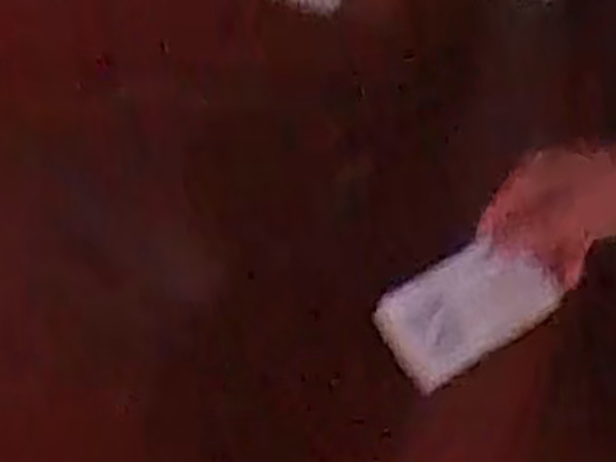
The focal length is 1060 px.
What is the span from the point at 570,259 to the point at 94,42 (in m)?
0.268

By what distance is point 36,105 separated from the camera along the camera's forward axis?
57.6 cm

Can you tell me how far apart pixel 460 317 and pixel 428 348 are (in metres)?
0.025

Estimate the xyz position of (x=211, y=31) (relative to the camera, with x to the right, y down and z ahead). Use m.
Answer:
(-0.046, -0.098, 0.529)

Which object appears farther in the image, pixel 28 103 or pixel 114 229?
pixel 114 229

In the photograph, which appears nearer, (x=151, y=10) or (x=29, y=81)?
(x=151, y=10)

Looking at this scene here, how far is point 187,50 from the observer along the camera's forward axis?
1.799 ft

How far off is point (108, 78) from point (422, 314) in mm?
204

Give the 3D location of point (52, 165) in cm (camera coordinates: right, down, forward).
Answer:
(-14.1, -3.7, 62.1)

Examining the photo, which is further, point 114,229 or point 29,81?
point 114,229

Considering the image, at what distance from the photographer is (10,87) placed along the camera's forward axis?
0.566 metres

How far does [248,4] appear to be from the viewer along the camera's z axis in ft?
1.669

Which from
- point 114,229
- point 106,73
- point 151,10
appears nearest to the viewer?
point 151,10

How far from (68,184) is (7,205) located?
0.040m

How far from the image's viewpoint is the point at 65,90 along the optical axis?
56.6 centimetres

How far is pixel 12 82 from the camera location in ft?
1.850

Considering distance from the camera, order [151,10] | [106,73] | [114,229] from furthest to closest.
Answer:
[114,229]
[106,73]
[151,10]

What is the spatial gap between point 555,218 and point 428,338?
95 mm

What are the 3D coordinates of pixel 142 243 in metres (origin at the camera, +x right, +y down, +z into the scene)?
(-0.103, 0.008, 0.696)

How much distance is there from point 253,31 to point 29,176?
0.549ft

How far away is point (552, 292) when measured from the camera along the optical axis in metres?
0.571

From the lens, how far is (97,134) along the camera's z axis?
23.79 inches

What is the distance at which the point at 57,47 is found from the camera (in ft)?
1.750
